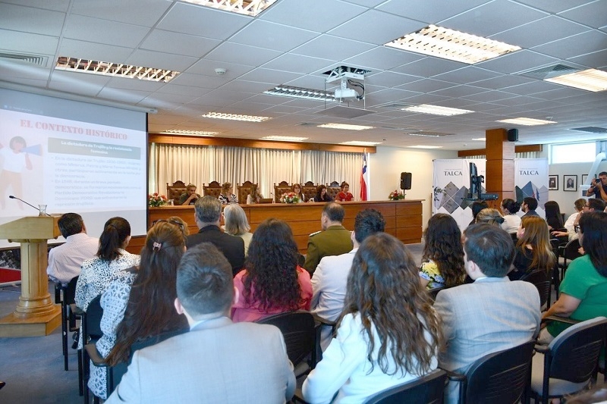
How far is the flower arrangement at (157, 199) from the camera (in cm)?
770.9
